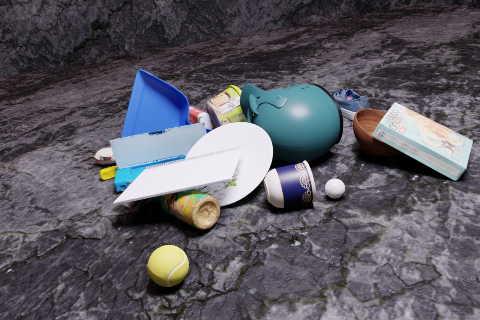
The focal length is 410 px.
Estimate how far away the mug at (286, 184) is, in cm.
83.2
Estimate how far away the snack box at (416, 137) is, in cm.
89.9
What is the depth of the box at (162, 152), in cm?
100.0
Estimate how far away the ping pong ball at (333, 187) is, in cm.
82.9
